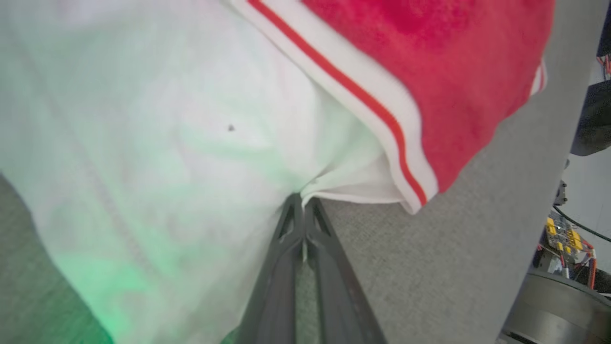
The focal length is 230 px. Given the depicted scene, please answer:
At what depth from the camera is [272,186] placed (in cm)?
9.7
